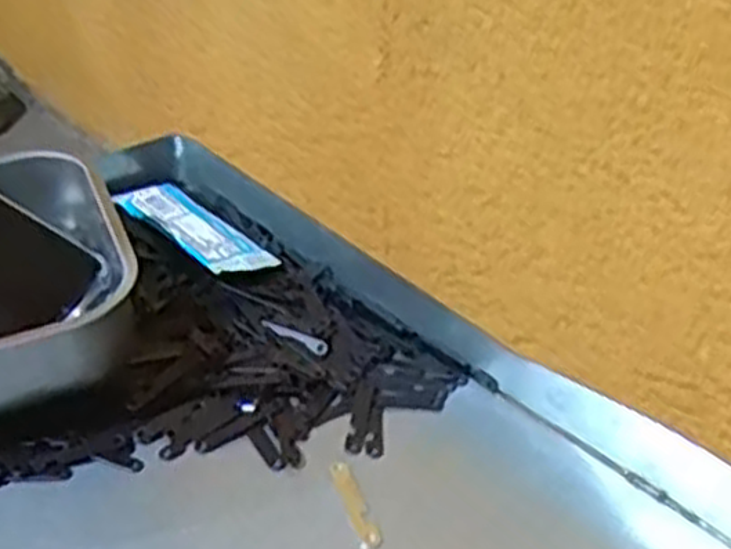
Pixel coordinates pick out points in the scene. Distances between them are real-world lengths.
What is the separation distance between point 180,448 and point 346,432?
8.2 centimetres

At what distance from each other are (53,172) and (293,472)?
23.4cm

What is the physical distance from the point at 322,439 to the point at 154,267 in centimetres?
16.4

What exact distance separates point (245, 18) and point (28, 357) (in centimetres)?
142.8

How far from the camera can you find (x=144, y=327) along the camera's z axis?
54.5 centimetres

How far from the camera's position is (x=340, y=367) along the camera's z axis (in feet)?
1.774

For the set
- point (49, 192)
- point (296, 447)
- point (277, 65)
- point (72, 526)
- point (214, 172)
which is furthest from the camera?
point (277, 65)

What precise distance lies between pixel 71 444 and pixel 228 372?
9.0 centimetres

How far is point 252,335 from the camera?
0.558 metres

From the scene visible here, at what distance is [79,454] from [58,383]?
0.118 ft

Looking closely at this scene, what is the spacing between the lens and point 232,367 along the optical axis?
1.756 ft

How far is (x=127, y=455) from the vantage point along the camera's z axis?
19.29 inches

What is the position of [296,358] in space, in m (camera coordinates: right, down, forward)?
(-0.037, 0.045, 0.542)

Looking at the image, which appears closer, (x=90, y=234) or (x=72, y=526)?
(x=72, y=526)

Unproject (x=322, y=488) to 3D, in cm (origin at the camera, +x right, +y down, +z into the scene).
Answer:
(-2.0, 10.0, 47.3)

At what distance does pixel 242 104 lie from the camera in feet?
6.214

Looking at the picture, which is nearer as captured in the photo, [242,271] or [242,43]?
[242,271]

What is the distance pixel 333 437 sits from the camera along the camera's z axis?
1.648 feet

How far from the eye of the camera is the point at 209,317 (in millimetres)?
565

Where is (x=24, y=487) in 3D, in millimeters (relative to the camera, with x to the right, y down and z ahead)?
(-162, 101, 471)

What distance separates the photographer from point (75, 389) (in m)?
0.495

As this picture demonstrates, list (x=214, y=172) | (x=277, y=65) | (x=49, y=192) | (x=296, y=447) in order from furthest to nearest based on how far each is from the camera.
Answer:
(x=277, y=65) → (x=214, y=172) → (x=49, y=192) → (x=296, y=447)

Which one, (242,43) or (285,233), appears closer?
(285,233)
